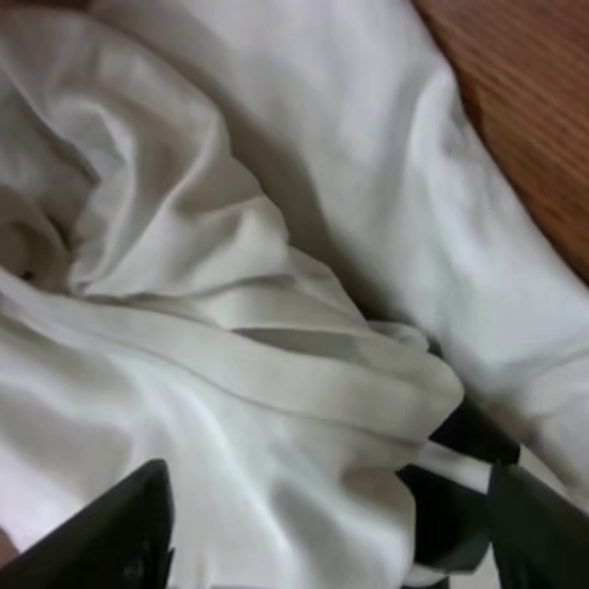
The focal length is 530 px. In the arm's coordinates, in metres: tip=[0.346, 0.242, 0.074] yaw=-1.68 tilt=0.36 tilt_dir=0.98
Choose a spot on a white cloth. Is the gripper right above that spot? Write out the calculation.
White cloth: pixel (94, 326)
Spot straight below the gripper: (414, 353)
Gap right in the picture ≈ -0.091 m
Gap up in the picture ≈ 0.007 m
Picture right, in the arm's axes = (cos(yaw), sin(yaw)) = (cos(-1.68), sin(-1.68)) = (-0.109, -0.994)
Picture up, in the arm's axes = (-sin(yaw), cos(yaw)) = (0.994, -0.109)
Move = gap right × picture right + gap up × picture up = -0.091 × (-0.109, -0.994) + 0.007 × (0.994, -0.109) = (0.017, 0.090) m
Goal = tip + move = (0.346, 0.242) + (0.017, 0.090) = (0.363, 0.332) m
Distance to move = √(0.017² + 0.090²) = 0.092 m
Lined up (within 0.02 m)? 0.092 ≥ 0.02, so no
